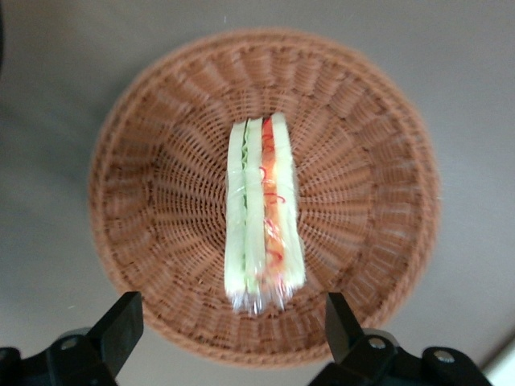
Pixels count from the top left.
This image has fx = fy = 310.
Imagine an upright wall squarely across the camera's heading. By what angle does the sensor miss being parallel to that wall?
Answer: 79°.
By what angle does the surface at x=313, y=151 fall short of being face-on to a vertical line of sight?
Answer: 4°.
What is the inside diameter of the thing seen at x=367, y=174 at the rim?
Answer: 27.2 cm.
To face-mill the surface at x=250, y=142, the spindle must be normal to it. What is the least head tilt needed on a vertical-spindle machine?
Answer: 52°.
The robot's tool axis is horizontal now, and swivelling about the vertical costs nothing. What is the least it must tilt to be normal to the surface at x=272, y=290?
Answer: 86°.
